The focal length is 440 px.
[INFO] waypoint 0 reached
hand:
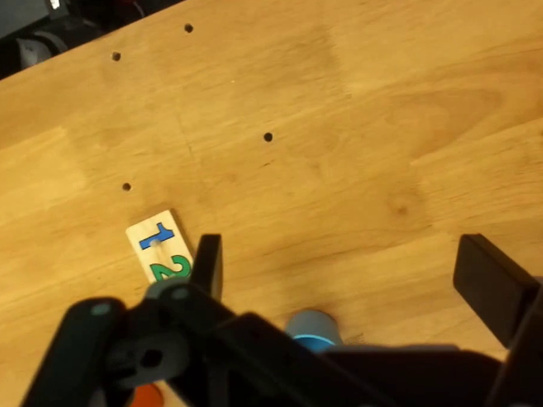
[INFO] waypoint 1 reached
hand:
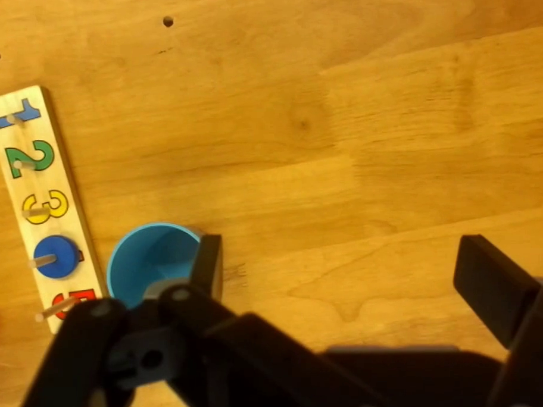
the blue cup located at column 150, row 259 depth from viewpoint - 377 mm
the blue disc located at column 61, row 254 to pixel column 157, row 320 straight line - 311 mm
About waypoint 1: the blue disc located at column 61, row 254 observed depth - 379 mm
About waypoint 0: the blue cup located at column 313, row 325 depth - 397 mm
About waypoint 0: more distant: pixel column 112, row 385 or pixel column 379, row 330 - pixel column 379, row 330
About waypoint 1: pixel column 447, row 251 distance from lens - 383 mm
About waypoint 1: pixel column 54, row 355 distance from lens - 89 mm
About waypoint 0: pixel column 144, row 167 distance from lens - 453 mm
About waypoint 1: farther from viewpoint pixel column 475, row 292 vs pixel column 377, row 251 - pixel column 377, row 251
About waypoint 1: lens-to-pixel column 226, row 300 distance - 393 mm
